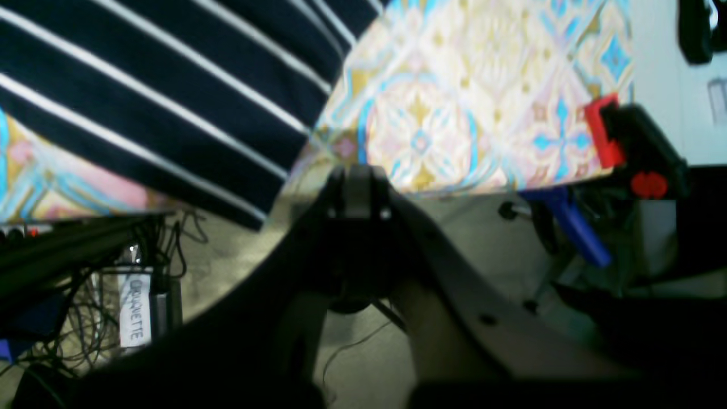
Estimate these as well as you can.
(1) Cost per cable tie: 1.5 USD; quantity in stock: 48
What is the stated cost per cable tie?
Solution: 1.5 USD
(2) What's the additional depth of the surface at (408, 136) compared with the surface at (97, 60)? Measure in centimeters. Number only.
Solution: 6.2
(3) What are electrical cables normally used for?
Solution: Carrying power or signals
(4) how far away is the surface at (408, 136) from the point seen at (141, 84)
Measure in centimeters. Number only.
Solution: 14.0
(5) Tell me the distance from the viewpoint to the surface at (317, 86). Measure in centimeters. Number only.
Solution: 16.2
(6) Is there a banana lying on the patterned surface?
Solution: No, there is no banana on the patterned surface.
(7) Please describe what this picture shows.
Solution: The picture shows a dark fabric with white stripes lying on a colorful patterned surface, with a black gripper in the foreground and cables and other equipment on the floor below.
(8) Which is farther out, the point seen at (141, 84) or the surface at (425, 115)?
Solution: surface at (425, 115)
